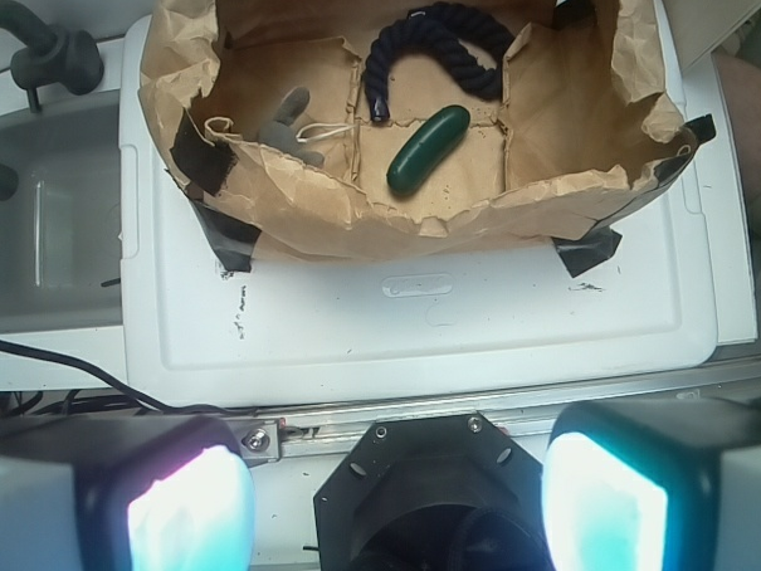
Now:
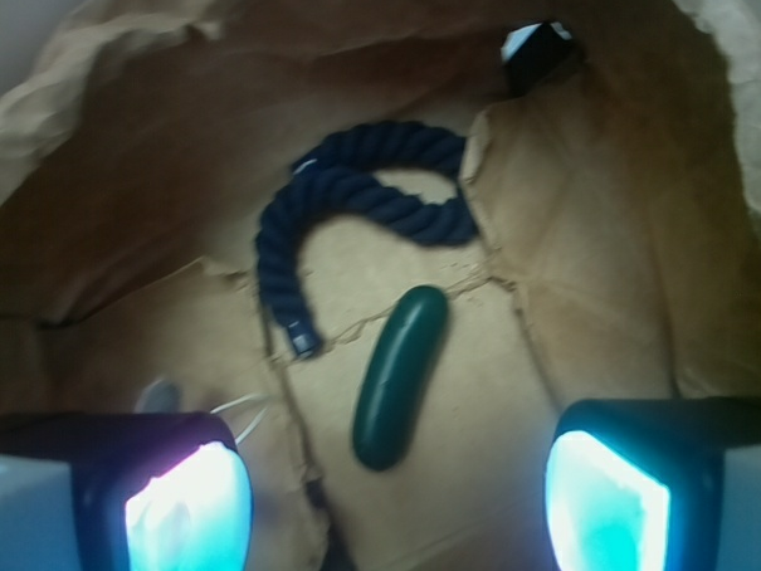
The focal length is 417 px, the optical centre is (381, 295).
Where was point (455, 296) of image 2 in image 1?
[473, 126]
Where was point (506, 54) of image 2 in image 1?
[558, 1]
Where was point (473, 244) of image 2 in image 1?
[494, 102]
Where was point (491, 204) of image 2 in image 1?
[513, 80]
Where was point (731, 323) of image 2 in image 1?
[602, 159]
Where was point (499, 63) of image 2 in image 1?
[553, 5]
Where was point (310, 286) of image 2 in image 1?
[391, 87]
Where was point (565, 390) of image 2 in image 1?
[510, 196]
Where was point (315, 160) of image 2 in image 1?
[424, 13]
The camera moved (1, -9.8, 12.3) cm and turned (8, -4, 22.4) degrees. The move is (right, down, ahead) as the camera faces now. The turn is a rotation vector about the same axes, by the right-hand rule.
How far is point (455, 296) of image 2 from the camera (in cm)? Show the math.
Match in image 1: (473, 126)
Lens distortion: small
With the camera's turn undone = (473, 126) rotated by (-8, 4, -22.4) degrees = (440, 161)
Shift in y = 161 − 296 = -135 px
Pixels from centre = 161 − 295 = -134 px
Depth = (focal length × move down − pixels from centre × move ahead) / shift = (417 × (-9.8) − (-134) × 12.3) / (-135) = (-4086.6 − (-1648.2)) / (-135) = -2438.4 / (-135) = 18.1 cm
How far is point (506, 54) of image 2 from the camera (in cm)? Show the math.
Match in image 1: (558, 1)
Lens distortion: too large to triangulate
Depth ≈ 17.0 cm
